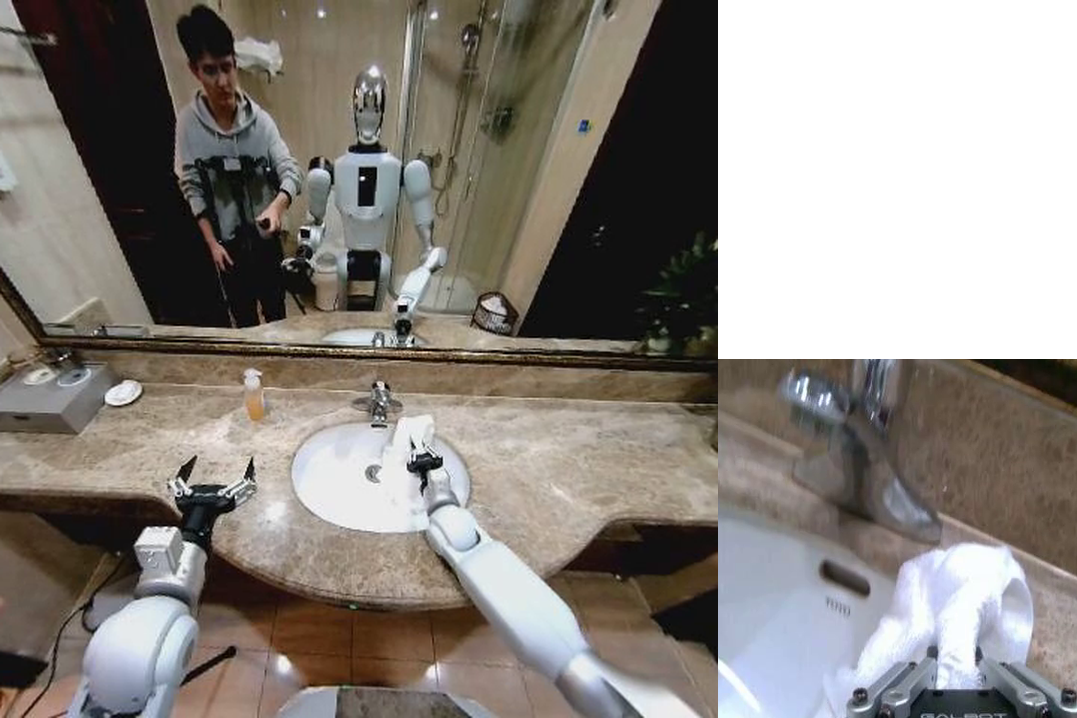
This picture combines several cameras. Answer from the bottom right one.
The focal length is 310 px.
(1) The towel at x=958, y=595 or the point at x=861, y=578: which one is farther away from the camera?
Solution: The point at x=861, y=578.
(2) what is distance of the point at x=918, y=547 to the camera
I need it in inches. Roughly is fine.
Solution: 11 in.
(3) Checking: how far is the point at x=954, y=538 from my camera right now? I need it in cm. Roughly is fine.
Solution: 34 cm.
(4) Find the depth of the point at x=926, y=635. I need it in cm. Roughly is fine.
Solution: 18 cm.
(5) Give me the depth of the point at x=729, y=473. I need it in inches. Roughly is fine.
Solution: 12 in.
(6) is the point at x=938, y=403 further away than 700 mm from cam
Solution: No.
